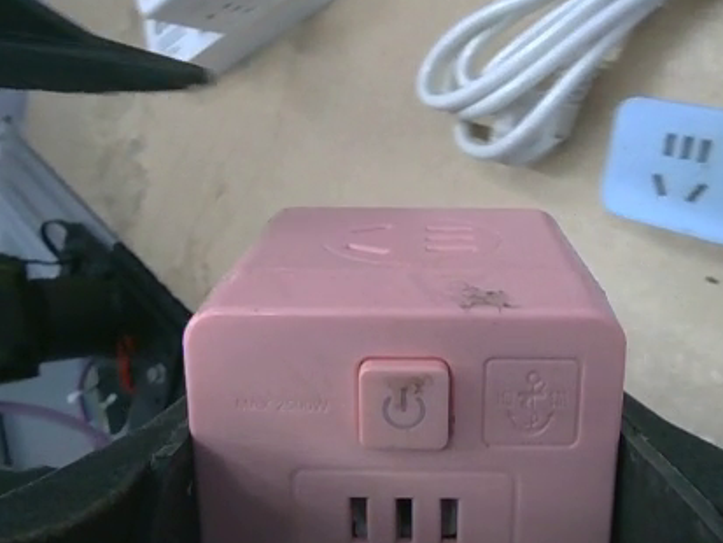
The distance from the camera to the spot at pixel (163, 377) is 559 mm.
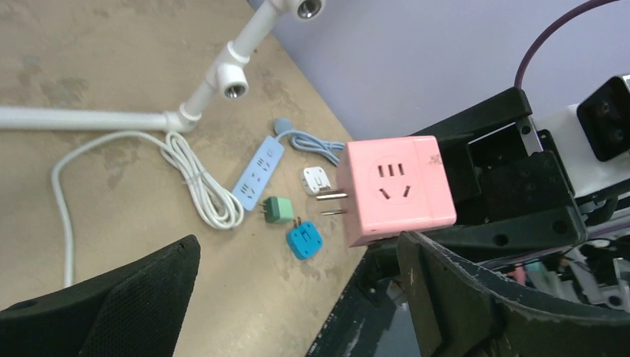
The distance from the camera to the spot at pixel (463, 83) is 750 mm.
